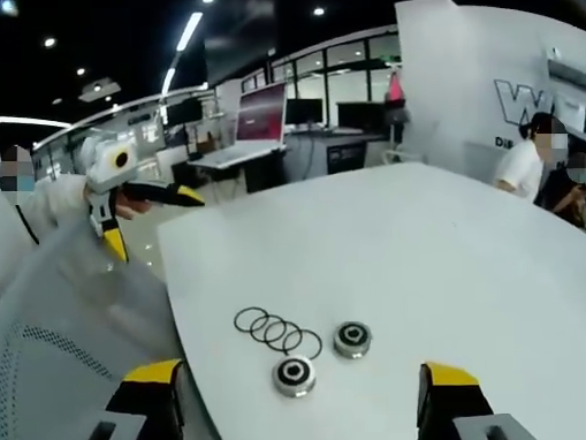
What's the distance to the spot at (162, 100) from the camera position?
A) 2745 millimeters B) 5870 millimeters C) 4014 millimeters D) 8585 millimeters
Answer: C
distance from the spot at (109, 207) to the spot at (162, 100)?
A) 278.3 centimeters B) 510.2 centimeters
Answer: B
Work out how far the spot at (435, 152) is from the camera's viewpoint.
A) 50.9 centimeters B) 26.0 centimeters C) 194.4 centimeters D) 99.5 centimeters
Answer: C
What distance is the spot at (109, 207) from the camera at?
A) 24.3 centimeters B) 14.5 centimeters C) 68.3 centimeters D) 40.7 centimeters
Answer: A
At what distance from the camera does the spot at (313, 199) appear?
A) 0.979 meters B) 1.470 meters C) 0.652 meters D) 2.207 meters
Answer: C
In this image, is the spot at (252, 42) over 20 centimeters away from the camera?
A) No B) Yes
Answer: B
